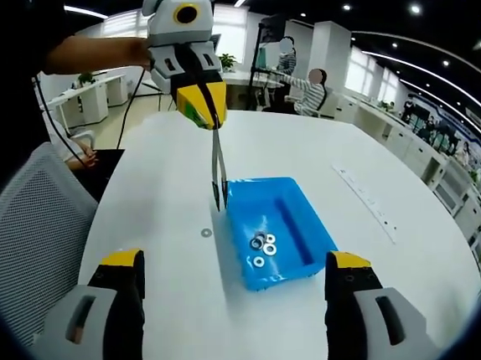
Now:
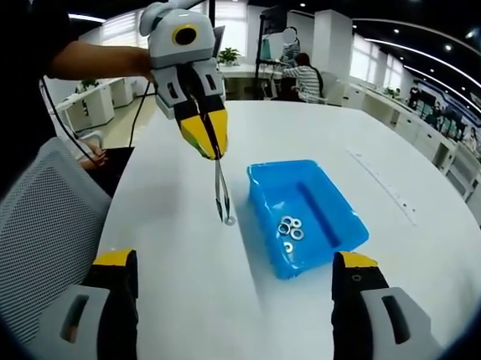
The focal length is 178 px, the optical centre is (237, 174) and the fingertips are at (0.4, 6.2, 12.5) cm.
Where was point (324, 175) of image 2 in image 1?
[301, 193]
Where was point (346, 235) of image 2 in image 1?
[318, 253]
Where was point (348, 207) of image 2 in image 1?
[321, 225]
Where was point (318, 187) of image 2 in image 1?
[294, 204]
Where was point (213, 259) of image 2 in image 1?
[189, 269]
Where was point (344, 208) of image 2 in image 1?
[318, 226]
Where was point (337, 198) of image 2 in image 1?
[311, 216]
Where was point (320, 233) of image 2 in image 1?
[294, 249]
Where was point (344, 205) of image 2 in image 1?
[318, 223]
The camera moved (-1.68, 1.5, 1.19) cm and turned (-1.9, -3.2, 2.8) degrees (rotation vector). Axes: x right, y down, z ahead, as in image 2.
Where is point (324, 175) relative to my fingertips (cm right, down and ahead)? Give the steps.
In image 1: (301, 193)
Lens distortion: too large to triangulate
Depth ≈ 25.4 cm
Right of the camera ≈ 13.7 cm
Down from the camera ≈ 0.1 cm
From the fingertips = (right, down, depth) - fingertips = (13.7, 0.1, 25.4) - (0.4, 6.2, 12.5) = (13.3, -6.1, 12.9) cm
Would the fingertips close on that exact spot? no
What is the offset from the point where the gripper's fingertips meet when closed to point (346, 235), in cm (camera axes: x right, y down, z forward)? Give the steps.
In image 1: (318, 253)
Lens distortion: too large to triangulate
Depth ≈ 19.9 cm
Right of the camera ≈ 14.9 cm
Down from the camera ≈ 8.3 cm
From the fingertips = (right, down, depth) - fingertips = (14.9, 8.3, 19.9) - (0.4, 6.2, 12.5) = (14.5, 2.1, 7.4) cm
Would the fingertips close on that exact spot? no
